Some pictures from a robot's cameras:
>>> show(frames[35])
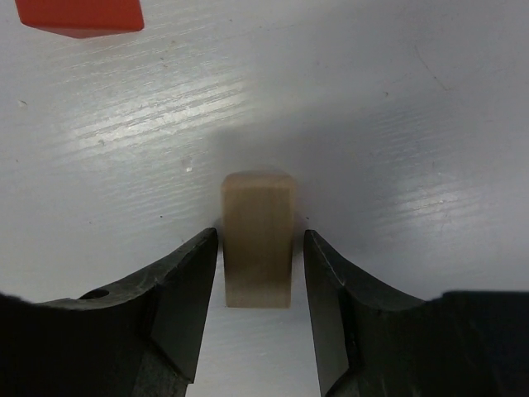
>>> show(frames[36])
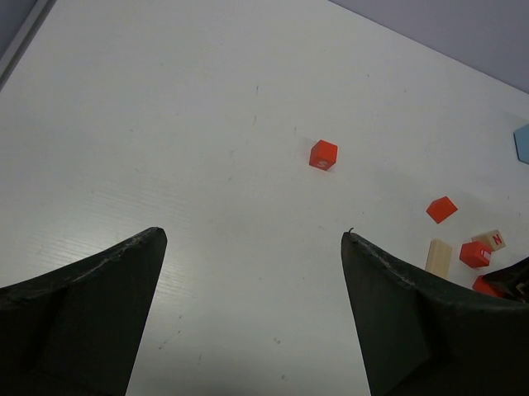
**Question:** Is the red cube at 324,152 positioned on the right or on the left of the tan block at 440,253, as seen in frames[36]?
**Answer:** left

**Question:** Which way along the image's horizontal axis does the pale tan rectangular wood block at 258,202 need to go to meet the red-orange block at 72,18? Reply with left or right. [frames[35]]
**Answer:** left

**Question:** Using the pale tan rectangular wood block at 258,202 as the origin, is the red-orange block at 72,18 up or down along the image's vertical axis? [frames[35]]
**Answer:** up

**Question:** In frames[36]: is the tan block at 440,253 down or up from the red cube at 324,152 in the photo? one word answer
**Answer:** down

